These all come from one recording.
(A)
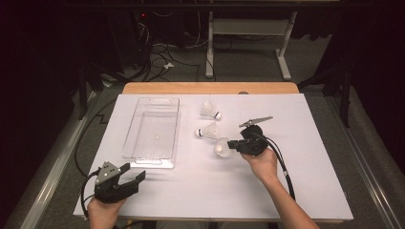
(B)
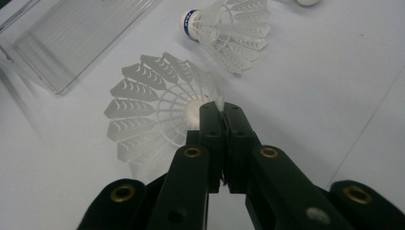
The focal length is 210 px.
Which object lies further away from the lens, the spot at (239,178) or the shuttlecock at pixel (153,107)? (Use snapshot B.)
the shuttlecock at pixel (153,107)
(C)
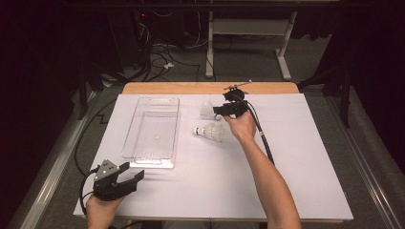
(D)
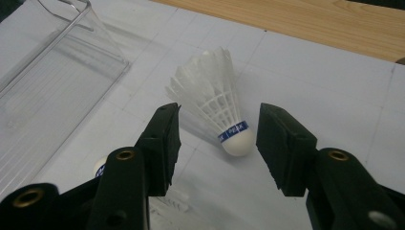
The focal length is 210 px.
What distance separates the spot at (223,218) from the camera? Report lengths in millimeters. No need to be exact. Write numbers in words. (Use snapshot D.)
one hundred fifty-three millimetres
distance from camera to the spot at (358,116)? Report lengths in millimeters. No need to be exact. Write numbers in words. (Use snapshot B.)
one hundred forty-one millimetres
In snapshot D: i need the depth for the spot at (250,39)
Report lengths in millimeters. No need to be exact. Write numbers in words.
two hundred twenty-six millimetres
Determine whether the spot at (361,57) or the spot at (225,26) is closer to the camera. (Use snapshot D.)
the spot at (361,57)
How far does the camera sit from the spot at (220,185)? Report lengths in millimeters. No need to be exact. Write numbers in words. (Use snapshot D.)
one hundred sixty-four millimetres
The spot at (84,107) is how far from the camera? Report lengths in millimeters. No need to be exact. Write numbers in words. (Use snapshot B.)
two hundred eight millimetres
